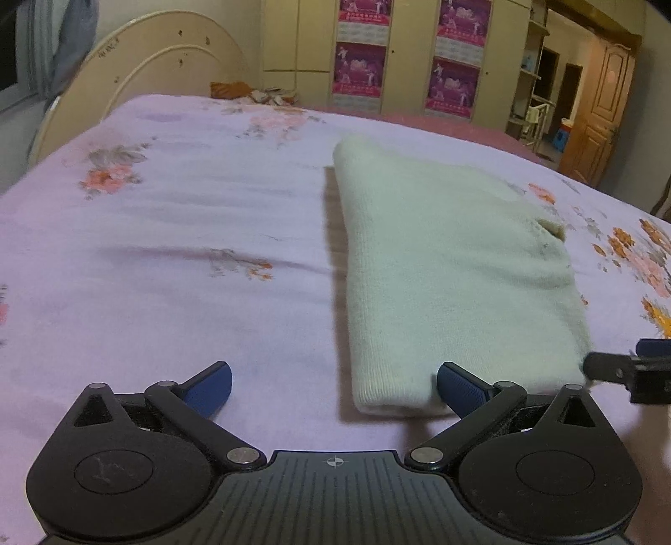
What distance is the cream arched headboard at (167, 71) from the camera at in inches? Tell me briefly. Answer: It's 39.7 in away.
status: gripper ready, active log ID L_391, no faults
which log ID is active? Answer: The active log ID is L_391.
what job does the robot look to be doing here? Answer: Folding a cloth on a bed
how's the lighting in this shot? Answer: Indoor, fairly dim, with soft shadows
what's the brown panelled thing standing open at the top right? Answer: It's a wooden door.
